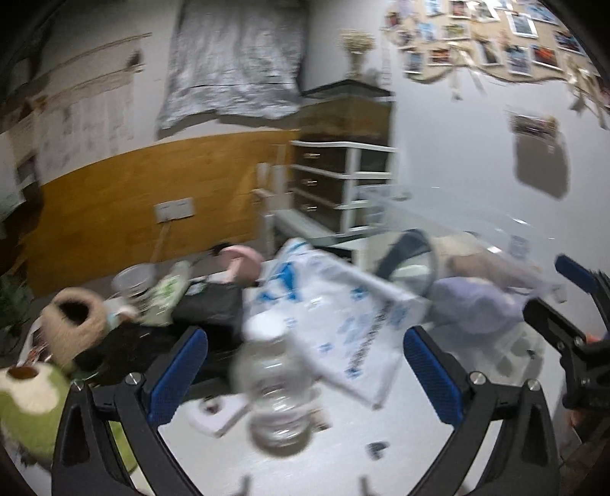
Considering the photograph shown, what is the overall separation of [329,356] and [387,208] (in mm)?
239

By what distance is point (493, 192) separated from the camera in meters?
0.427

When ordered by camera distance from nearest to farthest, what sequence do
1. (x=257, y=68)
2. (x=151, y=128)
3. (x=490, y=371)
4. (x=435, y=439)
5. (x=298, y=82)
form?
1. (x=435, y=439)
2. (x=490, y=371)
3. (x=151, y=128)
4. (x=257, y=68)
5. (x=298, y=82)

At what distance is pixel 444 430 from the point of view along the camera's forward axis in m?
0.205

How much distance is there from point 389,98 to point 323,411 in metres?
0.840

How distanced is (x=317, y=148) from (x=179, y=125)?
634 mm

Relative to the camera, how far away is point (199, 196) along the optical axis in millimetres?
964

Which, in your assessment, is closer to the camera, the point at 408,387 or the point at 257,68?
the point at 408,387

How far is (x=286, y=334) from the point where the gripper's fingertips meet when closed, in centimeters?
3.5

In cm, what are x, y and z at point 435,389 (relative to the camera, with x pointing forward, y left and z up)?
(7.2, -5.2, -5.1)

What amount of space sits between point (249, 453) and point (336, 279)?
295mm

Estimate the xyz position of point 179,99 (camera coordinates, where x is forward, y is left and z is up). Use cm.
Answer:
(73.5, 54.6, 70.9)

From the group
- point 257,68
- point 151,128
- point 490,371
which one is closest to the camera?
point 490,371

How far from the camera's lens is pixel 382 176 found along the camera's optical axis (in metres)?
0.700

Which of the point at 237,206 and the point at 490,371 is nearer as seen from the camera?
the point at 490,371

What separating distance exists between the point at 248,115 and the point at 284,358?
3.519 ft

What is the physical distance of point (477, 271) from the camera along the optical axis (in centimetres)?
30.0

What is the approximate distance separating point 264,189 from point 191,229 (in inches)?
15.30

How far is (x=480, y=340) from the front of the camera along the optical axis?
0.325 m

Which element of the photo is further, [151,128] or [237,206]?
[237,206]

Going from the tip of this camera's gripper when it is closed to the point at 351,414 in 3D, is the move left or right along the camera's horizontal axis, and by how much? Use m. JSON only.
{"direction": "right", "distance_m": 0.061}

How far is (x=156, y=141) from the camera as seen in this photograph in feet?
2.508

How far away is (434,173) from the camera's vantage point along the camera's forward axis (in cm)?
58.2

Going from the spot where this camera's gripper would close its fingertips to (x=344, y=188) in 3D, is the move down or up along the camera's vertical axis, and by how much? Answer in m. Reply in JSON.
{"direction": "up", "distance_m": 0.247}

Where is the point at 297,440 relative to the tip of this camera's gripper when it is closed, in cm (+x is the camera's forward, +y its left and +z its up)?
(8.8, 0.8, -17.7)

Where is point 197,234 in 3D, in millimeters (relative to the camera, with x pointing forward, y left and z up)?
(1030, 506, 127)

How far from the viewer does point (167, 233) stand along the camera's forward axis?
953mm
